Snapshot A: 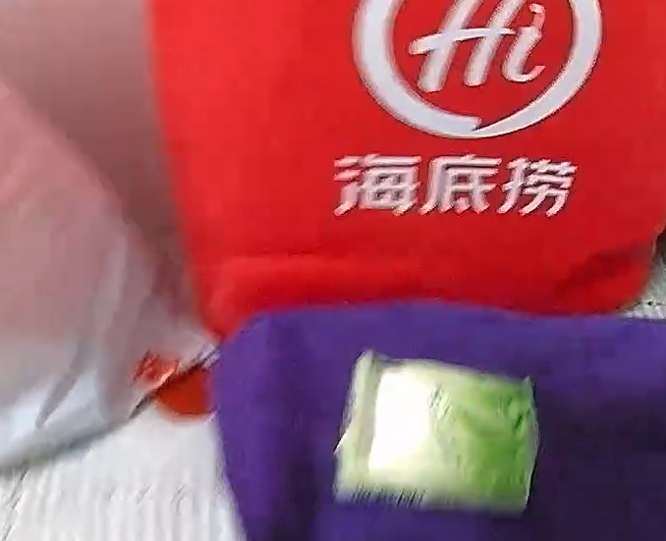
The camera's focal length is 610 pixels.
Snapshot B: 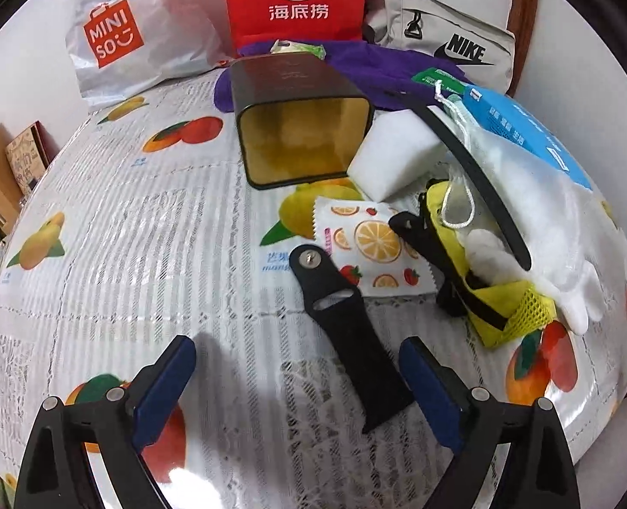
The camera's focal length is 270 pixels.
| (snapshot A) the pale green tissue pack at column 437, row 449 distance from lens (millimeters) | 213 |
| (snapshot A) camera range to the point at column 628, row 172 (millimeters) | 237 |
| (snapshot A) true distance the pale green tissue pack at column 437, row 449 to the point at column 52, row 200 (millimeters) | 173 |
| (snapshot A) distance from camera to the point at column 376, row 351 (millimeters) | 250 |
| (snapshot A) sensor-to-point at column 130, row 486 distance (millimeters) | 234 |
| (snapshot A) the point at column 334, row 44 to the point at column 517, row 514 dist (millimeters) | 191 |
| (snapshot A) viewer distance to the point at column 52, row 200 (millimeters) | 210 |
